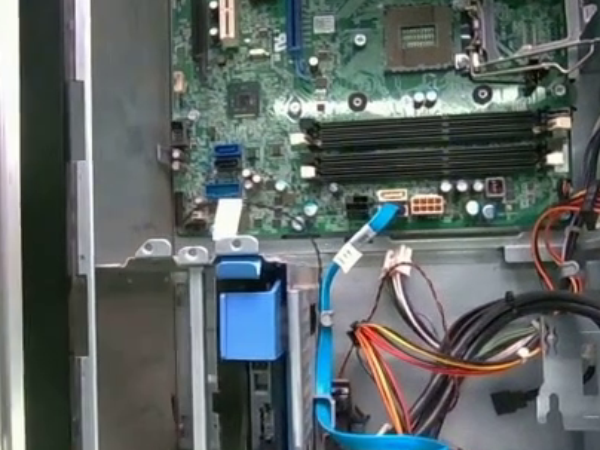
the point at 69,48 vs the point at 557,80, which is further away The point at 557,80
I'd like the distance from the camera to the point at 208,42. 38.3 centimeters
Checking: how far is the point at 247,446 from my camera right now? 22.6 centimeters
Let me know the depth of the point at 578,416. 29.6 centimeters
